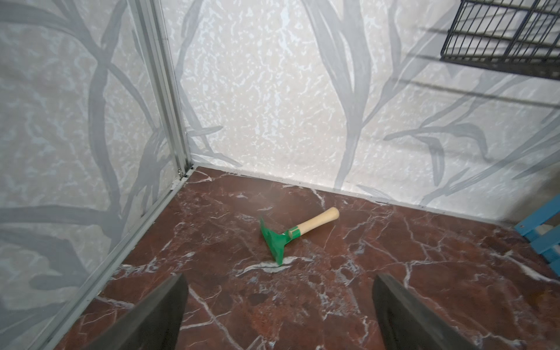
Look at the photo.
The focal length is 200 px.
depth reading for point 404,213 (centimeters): 42.3
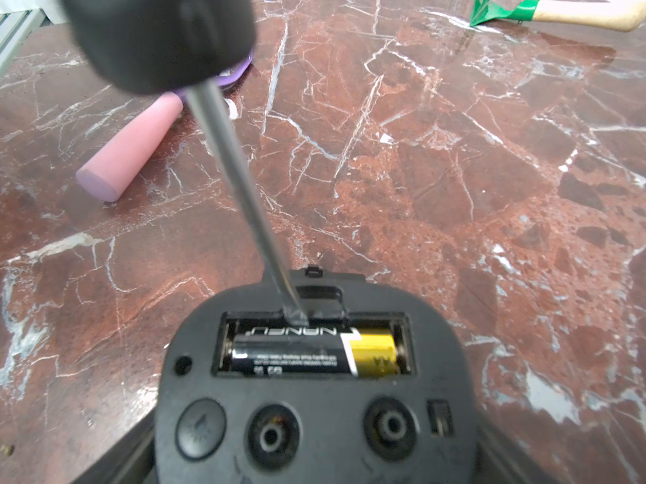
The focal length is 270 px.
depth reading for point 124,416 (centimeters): 11.6
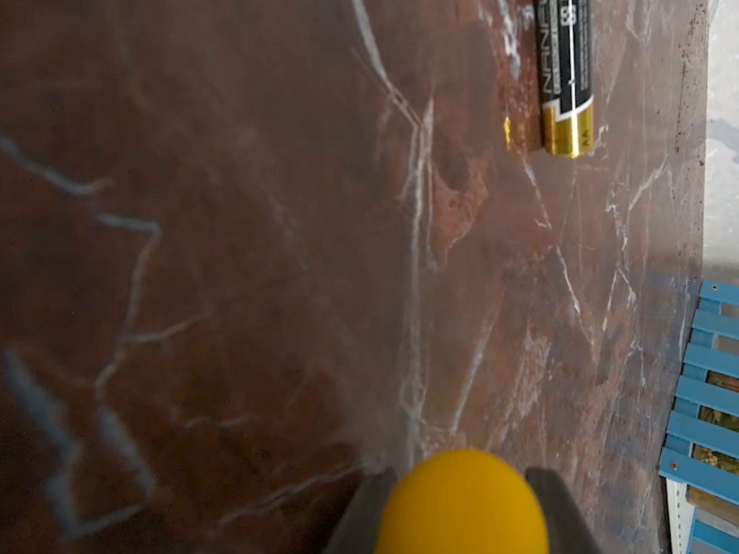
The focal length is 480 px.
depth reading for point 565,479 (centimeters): 20.5
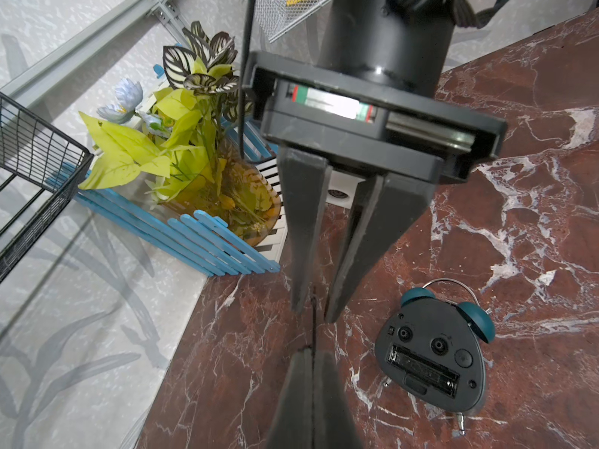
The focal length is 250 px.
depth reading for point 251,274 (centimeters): 48.2
